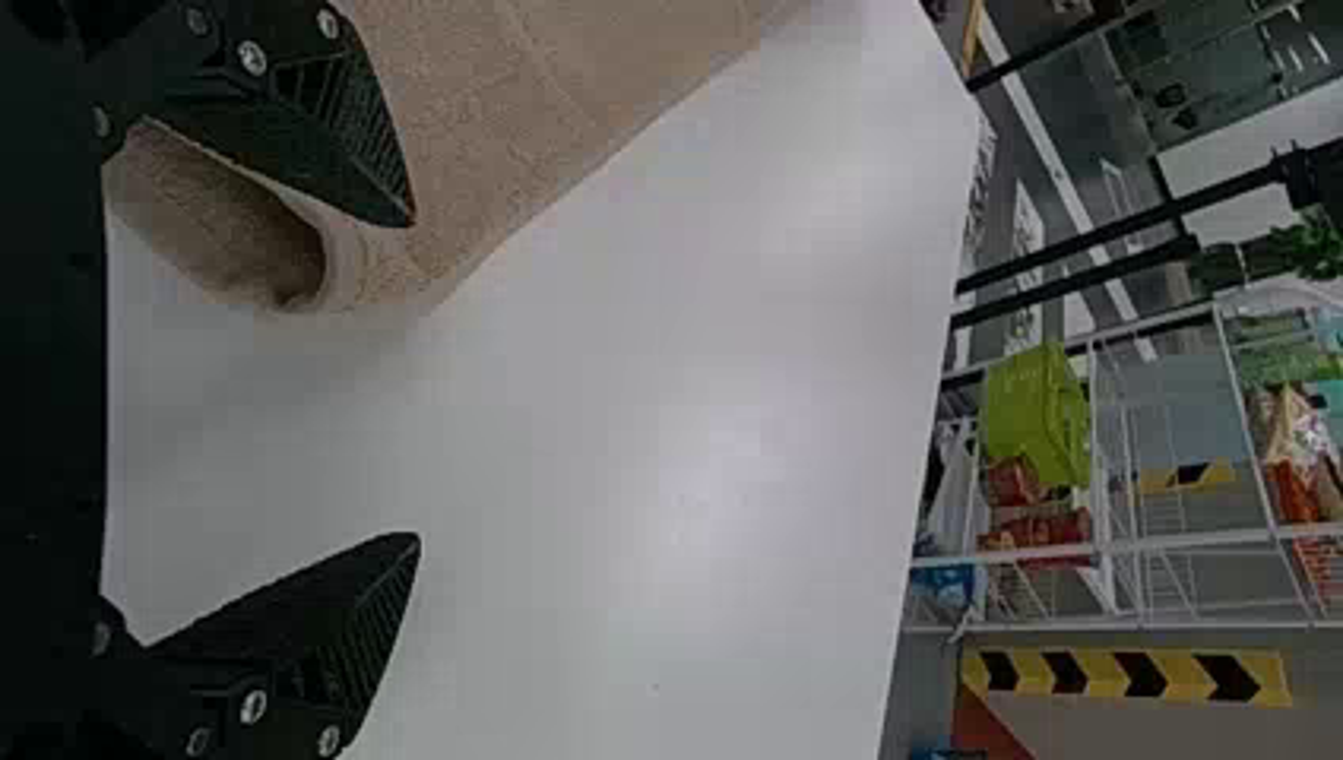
In the real world, how wide is the lime-green plastic bin? Spell it out.

Twenty-nine centimetres

